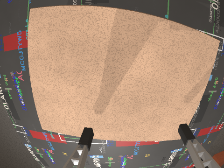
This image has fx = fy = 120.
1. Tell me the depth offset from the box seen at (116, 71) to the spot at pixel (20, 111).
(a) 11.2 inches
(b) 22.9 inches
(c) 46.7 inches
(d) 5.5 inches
(d) 5.5 inches
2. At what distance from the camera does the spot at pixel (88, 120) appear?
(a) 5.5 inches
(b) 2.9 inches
(a) 5.5 inches
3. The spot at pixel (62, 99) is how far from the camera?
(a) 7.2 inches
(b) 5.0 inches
(b) 5.0 inches
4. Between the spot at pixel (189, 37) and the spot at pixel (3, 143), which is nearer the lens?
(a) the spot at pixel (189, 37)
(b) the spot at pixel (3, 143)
(a) the spot at pixel (189, 37)
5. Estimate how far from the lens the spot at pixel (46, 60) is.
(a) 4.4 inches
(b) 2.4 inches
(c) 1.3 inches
(a) 4.4 inches
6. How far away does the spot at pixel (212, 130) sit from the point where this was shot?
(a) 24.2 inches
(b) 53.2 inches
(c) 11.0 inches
(c) 11.0 inches
